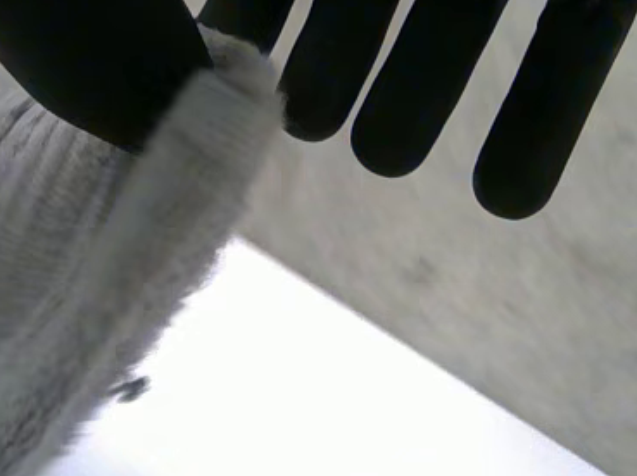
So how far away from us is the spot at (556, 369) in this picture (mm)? 614mm, roughly.
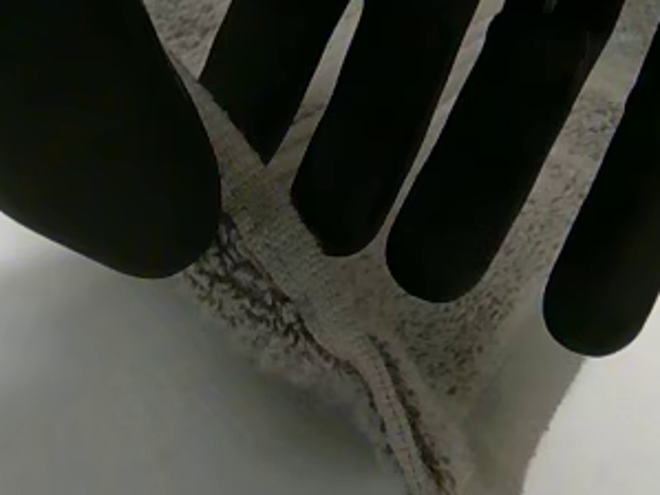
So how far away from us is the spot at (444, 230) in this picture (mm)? 137mm, roughly.
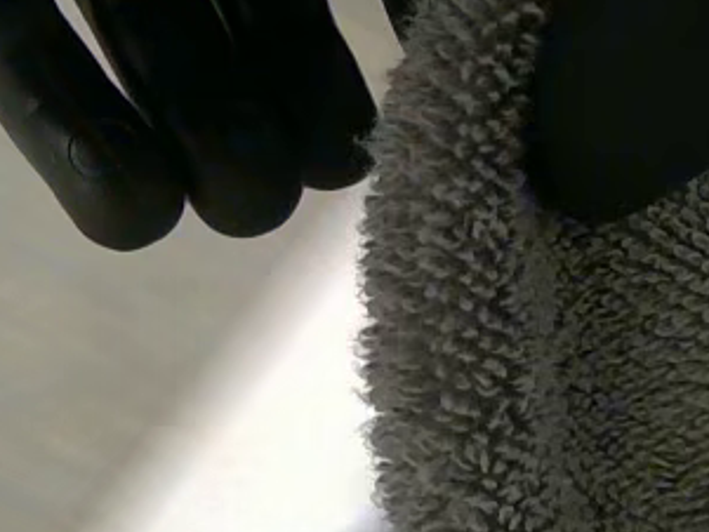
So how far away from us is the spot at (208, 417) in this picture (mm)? 604mm, roughly.
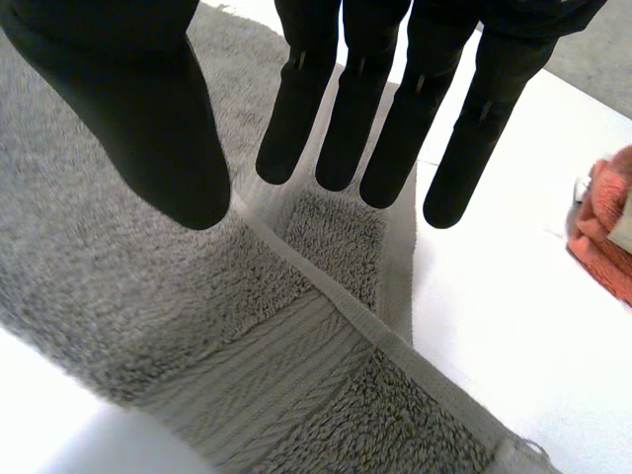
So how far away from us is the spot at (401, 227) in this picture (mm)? 233mm, roughly.
